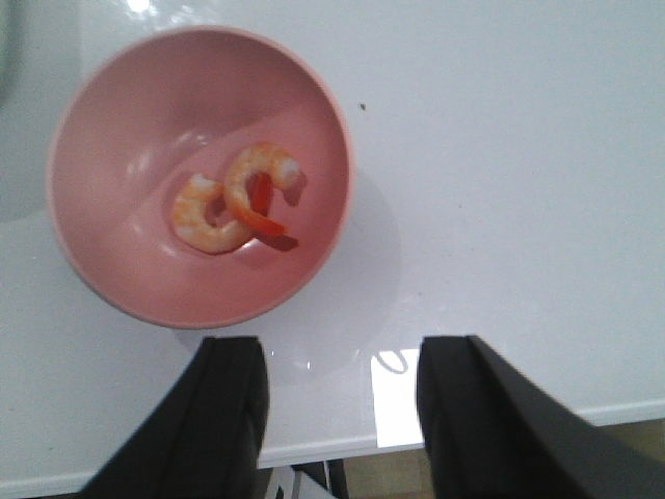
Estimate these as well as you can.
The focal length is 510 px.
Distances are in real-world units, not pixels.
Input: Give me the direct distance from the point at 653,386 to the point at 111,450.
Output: approximately 29.6 centimeters
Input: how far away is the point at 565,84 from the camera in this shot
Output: approximately 29.1 centimeters
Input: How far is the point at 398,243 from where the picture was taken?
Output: approximately 28.6 centimeters
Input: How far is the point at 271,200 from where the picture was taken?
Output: approximately 27.3 centimeters
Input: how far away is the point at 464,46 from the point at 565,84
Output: approximately 6.1 centimeters
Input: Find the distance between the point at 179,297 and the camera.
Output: approximately 24.7 centimeters
